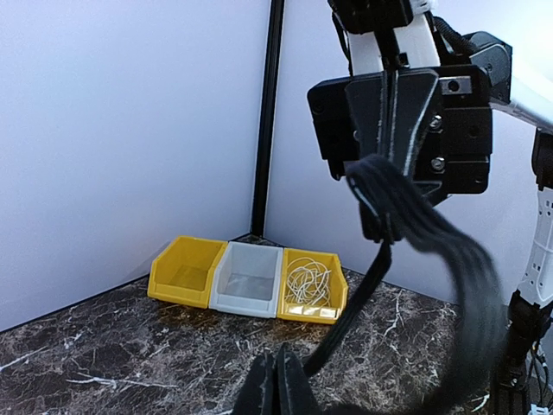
The camera depth at the spot at pixel (125,94) is 505 millimeters.
The spot at pixel (130,224) and the spot at pixel (127,272) are 112 millimeters apart.
From the viewpoint of this photo, the spot at pixel (97,210) is 515 millimeters away.
Measured in 3D, the distance from the spot at pixel (54,157) to the spot at pixel (97,175) is 97 millimeters.
Comparing how far the spot at pixel (130,224) and the spot at pixel (54,157) are from the camera, the farther is the spot at pixel (130,224).
The spot at pixel (127,272) has a depth from the camera of 603 millimeters.
The actual distance between the spot at pixel (125,94) and the spot at pixel (97,210) is close to 234 millimeters.
